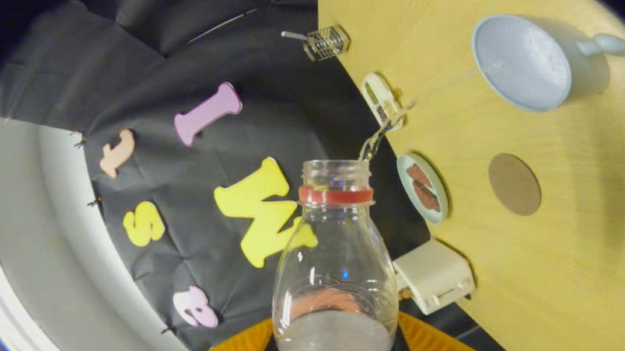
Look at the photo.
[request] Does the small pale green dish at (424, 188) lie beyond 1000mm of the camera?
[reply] No.
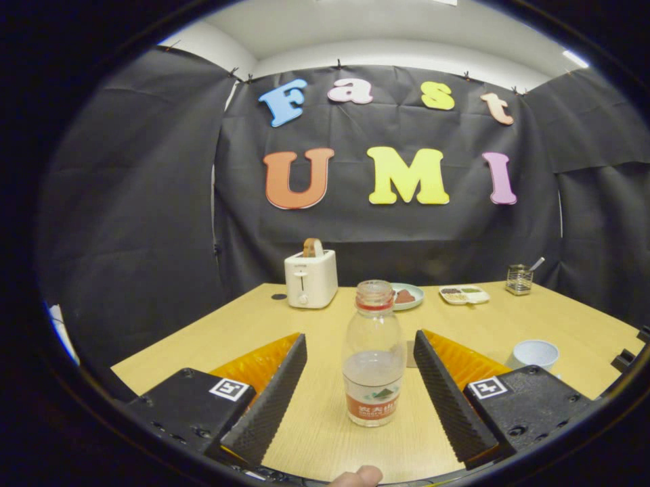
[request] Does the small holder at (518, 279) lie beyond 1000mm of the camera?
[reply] No.
